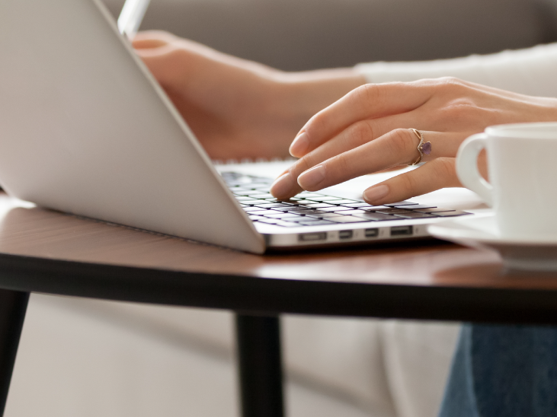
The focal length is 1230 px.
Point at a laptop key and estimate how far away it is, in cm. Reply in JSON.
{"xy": [327, 217], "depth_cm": 71.4}
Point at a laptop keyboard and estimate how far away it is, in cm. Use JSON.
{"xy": [319, 205], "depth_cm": 76.8}
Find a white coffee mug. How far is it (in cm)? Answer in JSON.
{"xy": [548, 177], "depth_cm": 60.4}
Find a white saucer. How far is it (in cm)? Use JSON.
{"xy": [555, 247], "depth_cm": 58.7}
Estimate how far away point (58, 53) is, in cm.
69.2
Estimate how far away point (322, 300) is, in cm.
58.3
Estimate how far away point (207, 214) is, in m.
0.66
